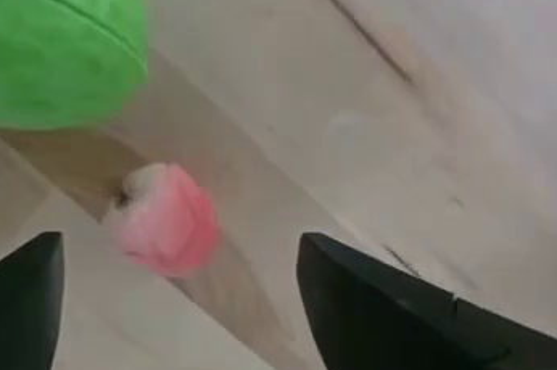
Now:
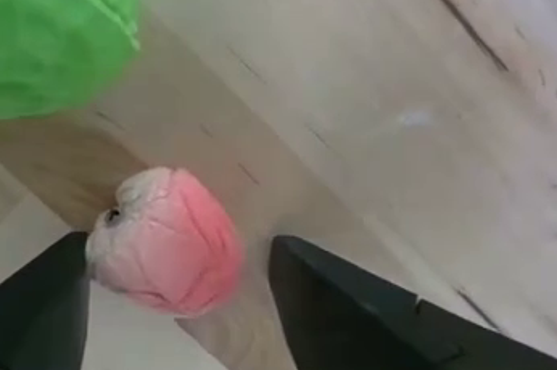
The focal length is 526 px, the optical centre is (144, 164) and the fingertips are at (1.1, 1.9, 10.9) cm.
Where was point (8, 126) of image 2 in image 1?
[40, 135]
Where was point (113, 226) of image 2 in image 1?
[123, 207]
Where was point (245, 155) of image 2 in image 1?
[223, 150]
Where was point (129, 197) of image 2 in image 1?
[134, 186]
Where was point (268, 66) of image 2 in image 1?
[238, 82]
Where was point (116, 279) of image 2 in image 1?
[129, 242]
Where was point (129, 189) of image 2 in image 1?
[133, 180]
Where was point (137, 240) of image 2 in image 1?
[142, 217]
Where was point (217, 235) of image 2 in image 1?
[201, 212]
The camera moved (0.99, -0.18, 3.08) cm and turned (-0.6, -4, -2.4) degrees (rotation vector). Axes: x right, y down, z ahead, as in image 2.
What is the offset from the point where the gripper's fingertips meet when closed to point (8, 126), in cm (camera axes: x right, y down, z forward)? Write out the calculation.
Same point in image 1: (40, 135)
Lens distortion: small
With the camera's turn undone = (40, 135) rotated by (0.6, 4, 2.4) degrees = (79, 126)
Parallax in x = 79 - 8 = 71 px
Pixels from centre = 79 - 144 = -65 px
Depth = (focal length * move right - pixels from centre * move ahead) / parallax = (526 * 0.99 - (-65) * 3.08) / 71 = (520.74 - (-200.2)) / 71 = 720.94 / 71 = 10.2 cm
Right of the camera = (x - centre x) * depth / focal length = (8 - 144) * 10.2 / 526 = -2.6 cm
Down from the camera = (y - centre y) * depth / focal length = (126 - 164) * 10.2 / 526 = -0.7 cm
From the fingertips = (right, down, depth) - fingertips = (-2.6, -0.7, 10.2) - (1.1, 1.9, 10.9) = (-3.7, -2.6, -0.7) cm
Between the fingers? no
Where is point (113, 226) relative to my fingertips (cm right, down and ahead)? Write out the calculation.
Same point in image 1: (123, 207)
Lens distortion: small
With the camera's turn undone = (123, 207) rotated by (0.6, 4, 2.4) degrees = (158, 201)
Parallax in x = 158 - 113 = 45 px
Pixels from centre = 158 - 144 = 14 px
Depth = (focal length * move right - pixels from centre * move ahead) / parallax = (526 * 0.99 - 14 * 3.08) / 45 = (520.74 - 43.12) / 45 = 477.62 / 45 = 10.6 cm
Right of the camera = (x - centre x) * depth / focal length = (113 - 144) * 10.6 / 526 = -0.6 cm
Down from the camera = (y - centre y) * depth / focal length = (226 - 164) * 10.6 / 526 = 1.2 cm
From the fingertips = (right, down, depth) - fingertips = (-0.6, 1.2, 10.6) - (1.1, 1.9, 10.9) = (-1.7, -0.7, -0.3) cm
Between the fingers? yes
